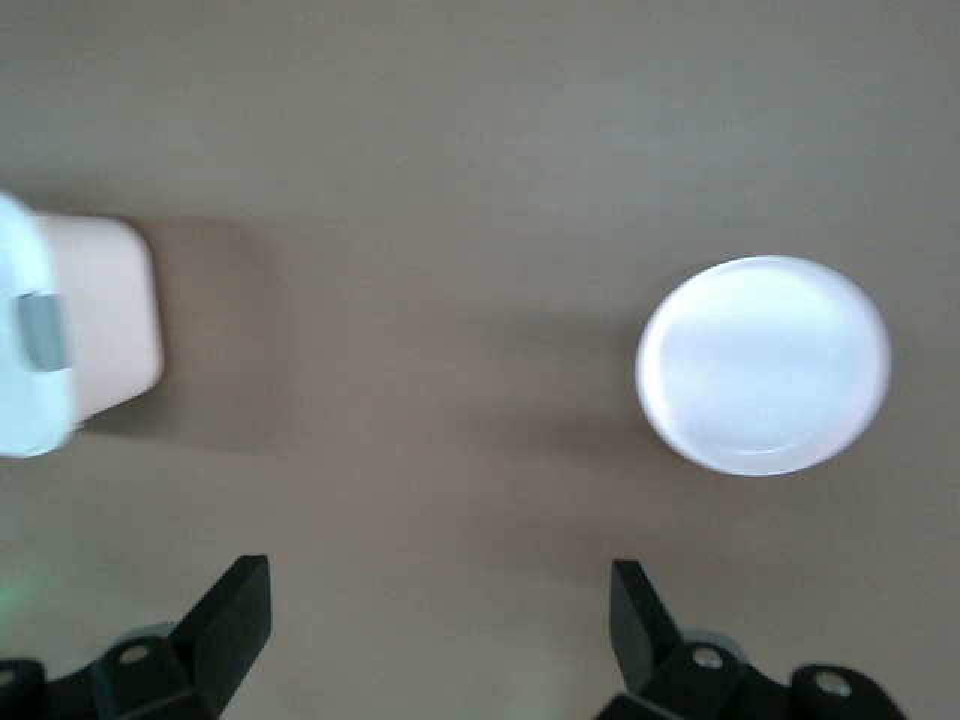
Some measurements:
Q: Is the white plate at (765, 353) less than 70 centimetres from where the fingers end? Write 1 for yes and 0 for no.
A: 1
